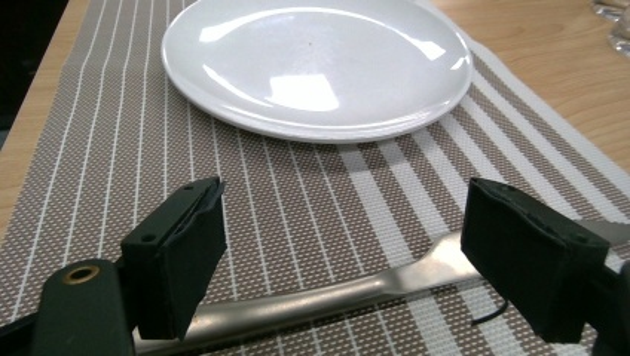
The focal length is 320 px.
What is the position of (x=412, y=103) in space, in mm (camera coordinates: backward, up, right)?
(-193, 45, 59)

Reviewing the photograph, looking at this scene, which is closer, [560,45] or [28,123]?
[28,123]

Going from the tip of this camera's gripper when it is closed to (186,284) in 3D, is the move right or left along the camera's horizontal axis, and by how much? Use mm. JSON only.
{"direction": "left", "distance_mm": 37}

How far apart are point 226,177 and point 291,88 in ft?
0.247

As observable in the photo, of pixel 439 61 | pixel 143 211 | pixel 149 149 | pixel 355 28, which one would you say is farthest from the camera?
pixel 355 28

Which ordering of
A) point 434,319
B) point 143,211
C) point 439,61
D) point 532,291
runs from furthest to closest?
point 439,61
point 143,211
point 434,319
point 532,291

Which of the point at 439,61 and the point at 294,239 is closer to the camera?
the point at 294,239

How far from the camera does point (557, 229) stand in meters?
0.066

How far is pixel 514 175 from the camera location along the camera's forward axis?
0.559 feet

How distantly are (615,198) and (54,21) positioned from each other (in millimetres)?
1417

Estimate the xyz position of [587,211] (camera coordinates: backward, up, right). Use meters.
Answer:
(-0.158, -0.017, 0.135)

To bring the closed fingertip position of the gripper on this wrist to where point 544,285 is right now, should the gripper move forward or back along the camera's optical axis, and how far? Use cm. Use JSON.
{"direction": "back", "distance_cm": 4.7}

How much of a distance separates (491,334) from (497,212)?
0.219 ft

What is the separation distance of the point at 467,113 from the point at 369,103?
0.063m

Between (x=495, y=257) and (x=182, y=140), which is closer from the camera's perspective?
(x=495, y=257)

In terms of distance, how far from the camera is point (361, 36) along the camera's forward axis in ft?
0.808

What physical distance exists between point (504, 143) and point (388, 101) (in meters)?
0.071

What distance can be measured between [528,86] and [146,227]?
0.837 ft

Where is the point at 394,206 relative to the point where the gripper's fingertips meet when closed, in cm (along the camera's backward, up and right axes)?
(-4.0, -0.6, 2.9)

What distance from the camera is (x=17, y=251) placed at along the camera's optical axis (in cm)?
13.0

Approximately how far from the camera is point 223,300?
0.401 ft

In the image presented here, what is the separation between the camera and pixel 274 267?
13.1 centimetres

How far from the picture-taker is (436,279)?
12.8 cm

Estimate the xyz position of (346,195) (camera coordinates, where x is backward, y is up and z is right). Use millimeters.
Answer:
(-156, -8, 16)

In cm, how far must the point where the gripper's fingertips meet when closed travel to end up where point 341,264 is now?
3.5

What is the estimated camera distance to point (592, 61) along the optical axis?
0.832ft

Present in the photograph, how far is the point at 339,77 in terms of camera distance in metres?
0.212
